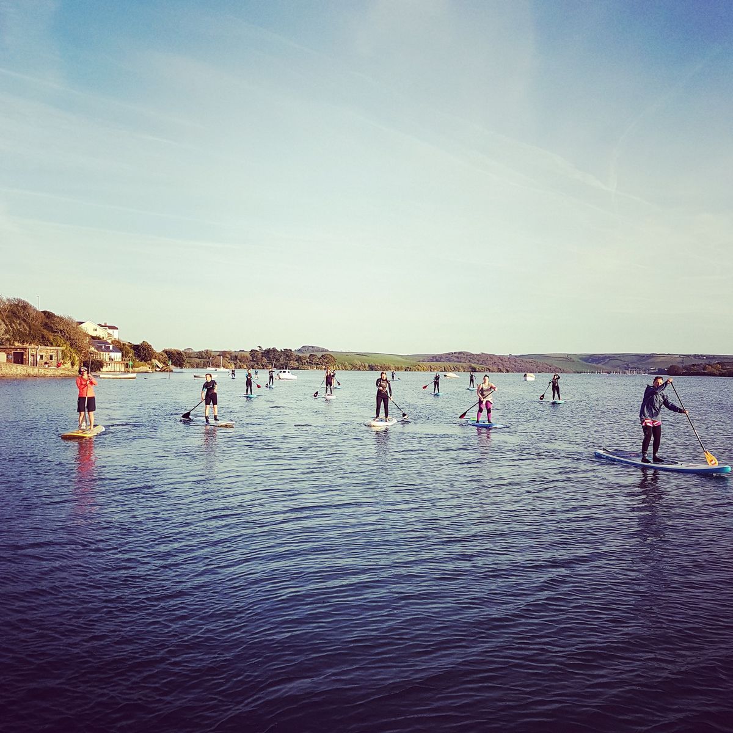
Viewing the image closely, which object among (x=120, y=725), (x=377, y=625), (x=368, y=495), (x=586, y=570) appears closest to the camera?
(x=120, y=725)

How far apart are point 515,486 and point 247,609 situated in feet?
40.3

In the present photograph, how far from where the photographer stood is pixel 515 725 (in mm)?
6176

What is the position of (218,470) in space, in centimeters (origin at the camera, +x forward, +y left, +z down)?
(2125, 541, 380)

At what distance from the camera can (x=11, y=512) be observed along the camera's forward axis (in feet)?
46.7

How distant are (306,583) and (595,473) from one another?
15.3 m

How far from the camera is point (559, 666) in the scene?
7352mm

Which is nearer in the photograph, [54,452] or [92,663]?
[92,663]

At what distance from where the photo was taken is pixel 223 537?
12742 mm

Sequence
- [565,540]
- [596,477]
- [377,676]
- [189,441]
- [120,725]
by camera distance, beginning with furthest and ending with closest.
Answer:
[189,441]
[596,477]
[565,540]
[377,676]
[120,725]

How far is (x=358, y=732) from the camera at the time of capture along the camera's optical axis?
593 cm

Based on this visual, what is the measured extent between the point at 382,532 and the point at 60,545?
22.1 ft

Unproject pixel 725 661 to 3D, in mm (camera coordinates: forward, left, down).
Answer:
(7551, -4676, 3840)

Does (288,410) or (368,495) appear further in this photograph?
(288,410)

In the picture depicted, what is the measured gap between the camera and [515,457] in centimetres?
2566

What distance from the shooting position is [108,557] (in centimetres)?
1111

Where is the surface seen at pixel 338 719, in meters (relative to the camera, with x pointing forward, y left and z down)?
(6.14, 0.30, 3.75)

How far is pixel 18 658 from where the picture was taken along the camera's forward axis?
284 inches

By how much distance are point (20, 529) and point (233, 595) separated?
6.42 meters

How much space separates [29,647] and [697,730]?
7968mm

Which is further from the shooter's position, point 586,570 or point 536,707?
point 586,570

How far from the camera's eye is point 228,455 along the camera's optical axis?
24609 millimetres

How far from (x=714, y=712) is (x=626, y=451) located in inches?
919
